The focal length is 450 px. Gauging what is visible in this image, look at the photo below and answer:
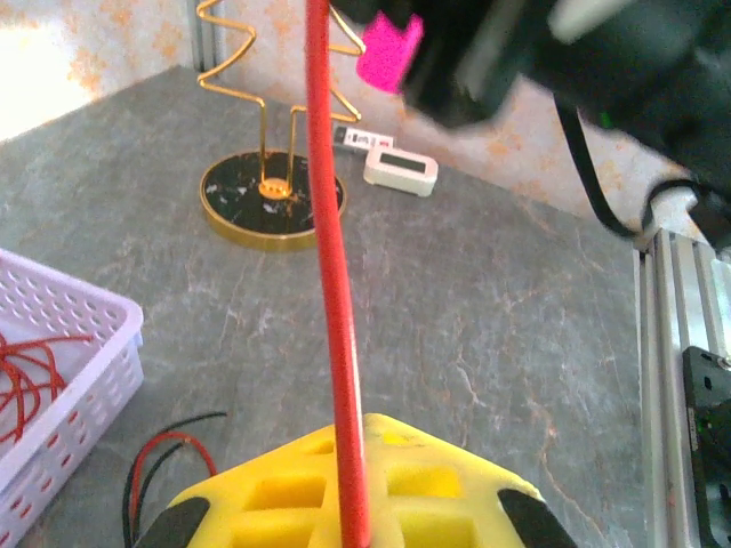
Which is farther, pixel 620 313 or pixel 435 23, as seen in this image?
pixel 620 313

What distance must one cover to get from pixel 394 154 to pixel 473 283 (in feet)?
0.670

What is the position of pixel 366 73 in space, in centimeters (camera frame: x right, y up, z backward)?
(0.6, 18.9, -41.9)

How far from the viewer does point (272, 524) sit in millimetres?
59

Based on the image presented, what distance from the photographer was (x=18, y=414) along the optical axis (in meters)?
0.267

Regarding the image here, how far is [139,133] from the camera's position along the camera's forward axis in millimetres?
548

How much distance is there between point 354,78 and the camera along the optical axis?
658mm

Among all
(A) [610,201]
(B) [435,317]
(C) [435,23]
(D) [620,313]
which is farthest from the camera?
(A) [610,201]

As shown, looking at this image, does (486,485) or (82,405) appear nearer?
(486,485)

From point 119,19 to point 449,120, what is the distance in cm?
62.9

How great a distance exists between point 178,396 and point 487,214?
405 mm

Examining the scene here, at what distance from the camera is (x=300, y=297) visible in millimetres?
415

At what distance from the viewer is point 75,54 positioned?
537 mm

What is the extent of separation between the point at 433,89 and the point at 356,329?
298 mm

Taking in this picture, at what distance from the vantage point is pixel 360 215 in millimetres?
512

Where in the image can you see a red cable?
[331, 251]

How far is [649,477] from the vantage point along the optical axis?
1.151 feet

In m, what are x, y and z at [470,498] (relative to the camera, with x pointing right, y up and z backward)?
(0.015, -0.031, -0.062)
